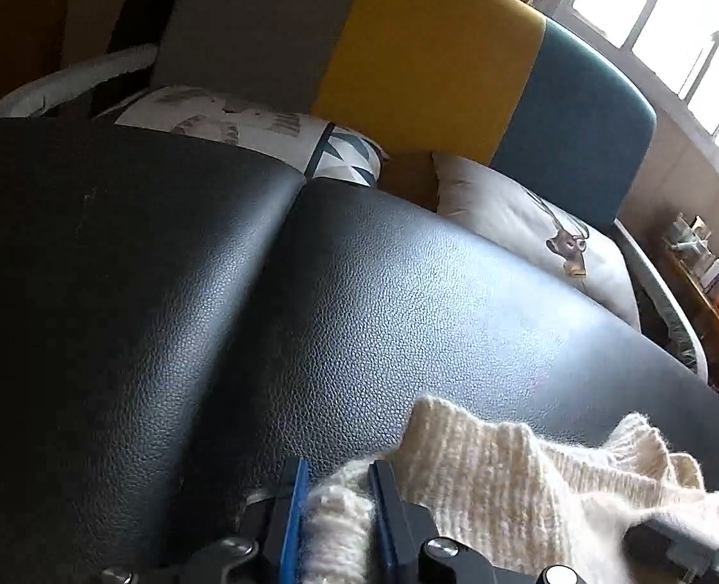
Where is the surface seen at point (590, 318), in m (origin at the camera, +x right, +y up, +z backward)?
(0.205, -0.015, -0.308)

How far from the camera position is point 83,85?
1.533 feet

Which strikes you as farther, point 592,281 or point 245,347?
point 592,281

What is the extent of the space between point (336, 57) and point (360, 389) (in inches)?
28.34

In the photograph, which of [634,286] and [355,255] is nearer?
[355,255]

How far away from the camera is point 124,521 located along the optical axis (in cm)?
9.4

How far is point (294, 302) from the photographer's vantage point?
197 mm

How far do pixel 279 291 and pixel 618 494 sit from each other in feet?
0.670

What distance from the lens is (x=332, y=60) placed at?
0.681m

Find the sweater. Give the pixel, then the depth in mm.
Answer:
(494, 483), 119 mm

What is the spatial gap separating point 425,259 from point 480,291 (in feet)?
0.140

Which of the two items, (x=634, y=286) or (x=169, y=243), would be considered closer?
(x=169, y=243)

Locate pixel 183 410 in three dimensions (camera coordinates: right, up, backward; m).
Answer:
(-0.067, -0.043, -0.134)

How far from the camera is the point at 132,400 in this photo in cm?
12.6

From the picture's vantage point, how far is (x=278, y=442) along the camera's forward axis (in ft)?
0.454

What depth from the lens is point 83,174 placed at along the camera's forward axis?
0.216m

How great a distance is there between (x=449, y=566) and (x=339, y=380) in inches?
4.28

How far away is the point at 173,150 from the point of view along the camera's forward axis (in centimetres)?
26.9
